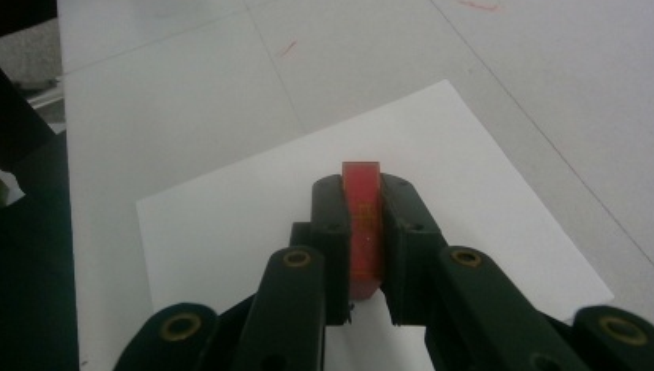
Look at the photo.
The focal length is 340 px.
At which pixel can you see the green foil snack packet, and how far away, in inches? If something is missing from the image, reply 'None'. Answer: None
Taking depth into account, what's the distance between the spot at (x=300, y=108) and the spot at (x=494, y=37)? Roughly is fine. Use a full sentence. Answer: From the spot at (x=300, y=108) to the spot at (x=494, y=37) it is 4 inches.
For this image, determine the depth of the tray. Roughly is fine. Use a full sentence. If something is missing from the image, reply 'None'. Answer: None
